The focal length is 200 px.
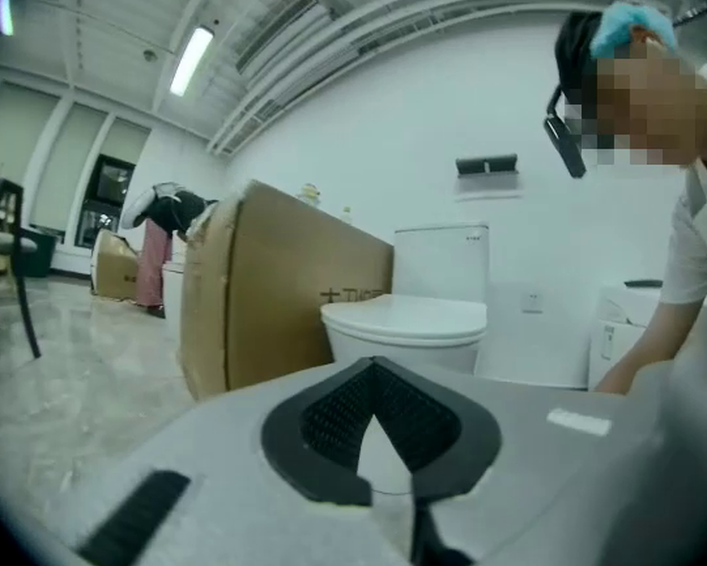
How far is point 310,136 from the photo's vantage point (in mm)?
1589

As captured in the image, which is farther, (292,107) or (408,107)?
(292,107)

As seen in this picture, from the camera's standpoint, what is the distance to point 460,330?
0.897ft

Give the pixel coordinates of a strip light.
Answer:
[191,59]

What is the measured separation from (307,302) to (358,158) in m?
1.192

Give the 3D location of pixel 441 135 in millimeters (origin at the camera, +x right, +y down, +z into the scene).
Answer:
(499, -847, 879)

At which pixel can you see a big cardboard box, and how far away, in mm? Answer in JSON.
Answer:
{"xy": [269, 293], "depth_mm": 396}

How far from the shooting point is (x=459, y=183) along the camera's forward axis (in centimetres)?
83.6

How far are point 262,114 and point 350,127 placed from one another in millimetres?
1867

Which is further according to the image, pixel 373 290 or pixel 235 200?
pixel 373 290

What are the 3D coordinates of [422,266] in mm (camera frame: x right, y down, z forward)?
(257, -61, 699)

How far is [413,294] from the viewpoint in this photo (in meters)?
0.719

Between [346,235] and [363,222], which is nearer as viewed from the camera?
[346,235]

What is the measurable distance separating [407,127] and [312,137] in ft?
3.273

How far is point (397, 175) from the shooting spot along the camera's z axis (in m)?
1.042

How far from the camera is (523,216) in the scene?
0.666 metres

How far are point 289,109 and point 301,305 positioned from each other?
2.824m

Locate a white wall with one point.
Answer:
[492,89]

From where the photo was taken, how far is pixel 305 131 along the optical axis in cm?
165.7

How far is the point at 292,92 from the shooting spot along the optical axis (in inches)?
67.10
